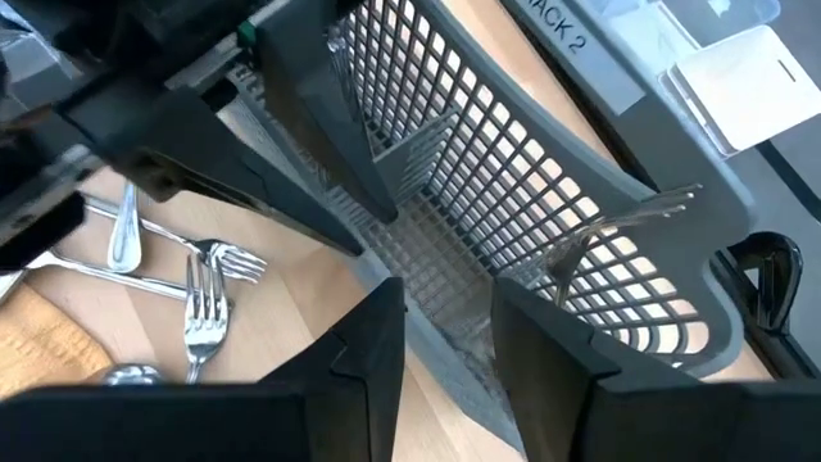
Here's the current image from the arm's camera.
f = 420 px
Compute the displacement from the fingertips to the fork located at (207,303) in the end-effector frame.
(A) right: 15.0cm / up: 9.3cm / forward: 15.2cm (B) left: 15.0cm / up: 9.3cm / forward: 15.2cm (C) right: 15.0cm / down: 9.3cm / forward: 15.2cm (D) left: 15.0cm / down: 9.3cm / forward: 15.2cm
D
